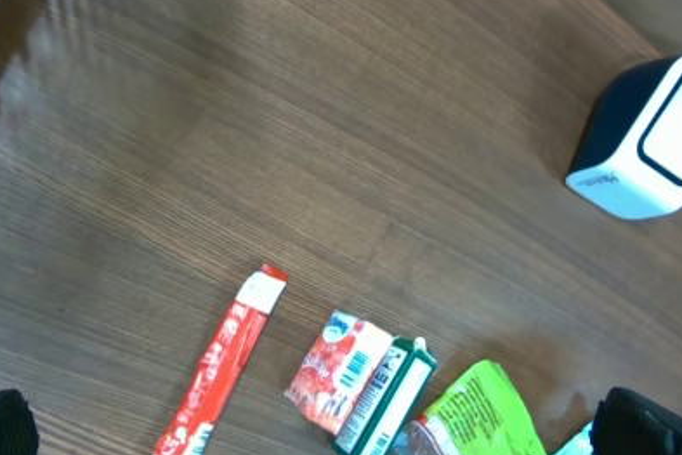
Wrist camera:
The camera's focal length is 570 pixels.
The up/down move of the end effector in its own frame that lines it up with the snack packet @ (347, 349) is 168 mm down.
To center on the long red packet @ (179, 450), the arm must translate left.
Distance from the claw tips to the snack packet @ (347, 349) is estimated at 282 mm.
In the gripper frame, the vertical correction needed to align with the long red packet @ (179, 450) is 230 mm down.
